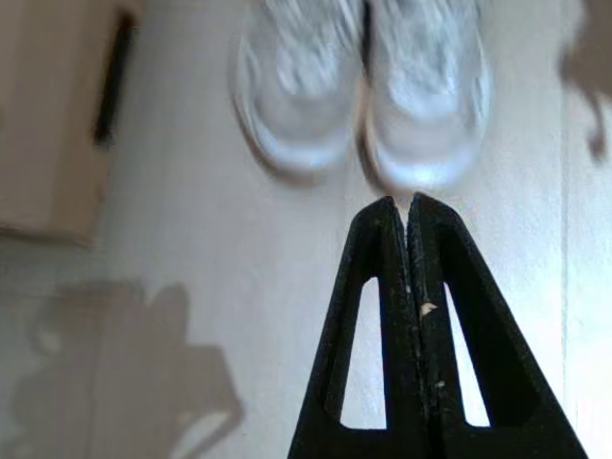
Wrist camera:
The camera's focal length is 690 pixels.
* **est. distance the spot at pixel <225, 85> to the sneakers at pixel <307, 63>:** 4 in
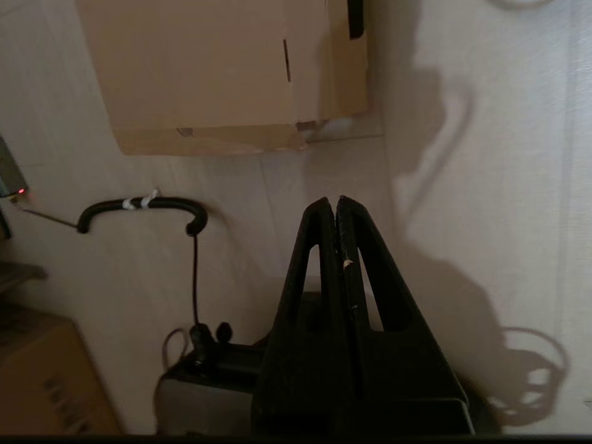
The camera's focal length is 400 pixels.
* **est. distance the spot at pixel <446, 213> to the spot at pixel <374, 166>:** 5 in
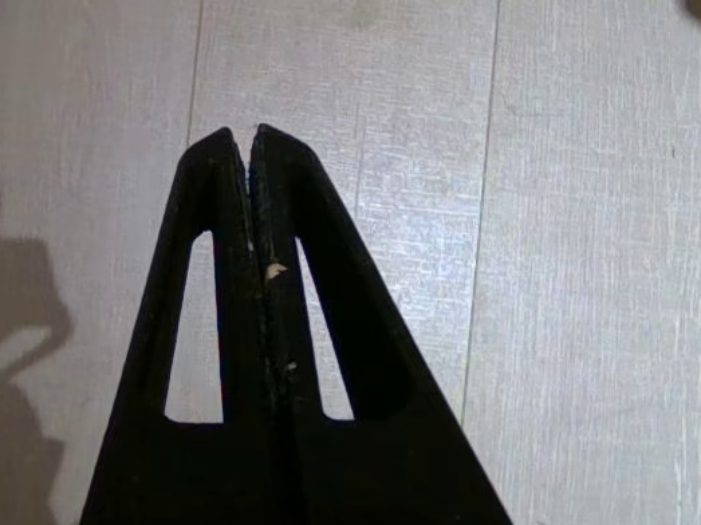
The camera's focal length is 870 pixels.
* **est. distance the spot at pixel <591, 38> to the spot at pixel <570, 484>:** 12 in
